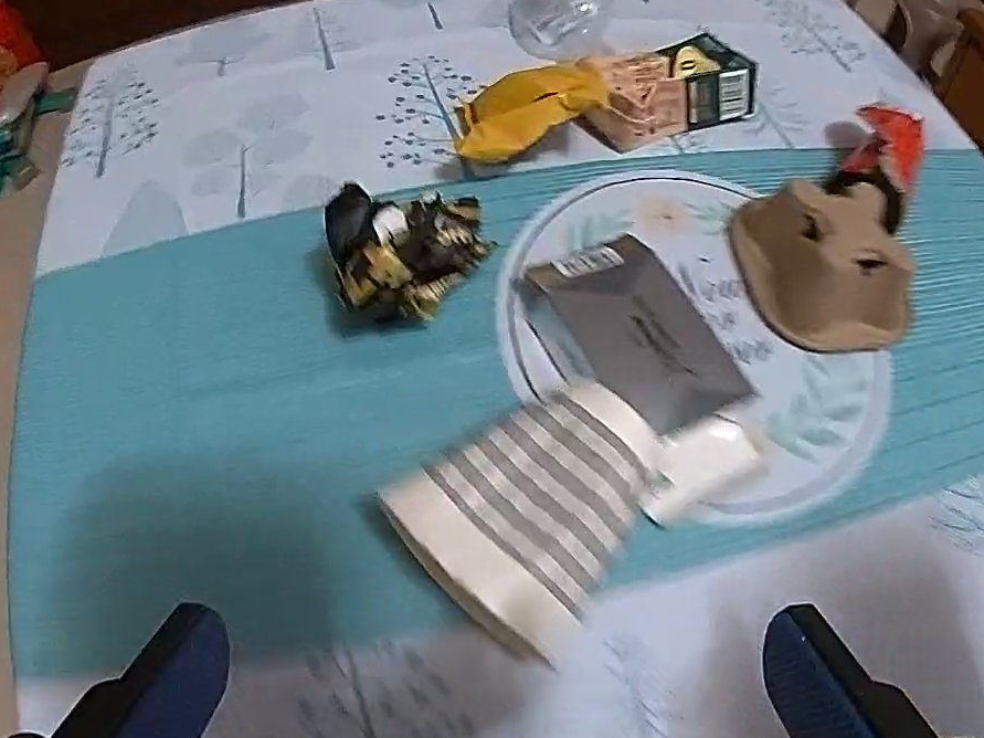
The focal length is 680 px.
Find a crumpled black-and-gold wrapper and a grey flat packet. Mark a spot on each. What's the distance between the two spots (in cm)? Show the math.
Crumpled black-and-gold wrapper: pixel (403, 251), depth ≈ 27.2 cm
Grey flat packet: pixel (641, 328), depth ≈ 28.9 cm
Difference in the image plane ≈ 10.5 cm
Depth difference = 28.9 - 27.2 = 1.7 cm
Straight-line distance = √(difference in the image plane² + depth difference²) = √(10.5² + 1.7²) = 10.6 cm
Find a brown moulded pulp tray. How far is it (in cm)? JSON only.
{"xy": [823, 273], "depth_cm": 29.1}
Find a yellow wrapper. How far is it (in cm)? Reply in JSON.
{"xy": [525, 113], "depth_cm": 32.3}
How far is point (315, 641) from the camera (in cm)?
25.3
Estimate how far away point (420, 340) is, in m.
0.31
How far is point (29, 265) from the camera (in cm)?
117.6
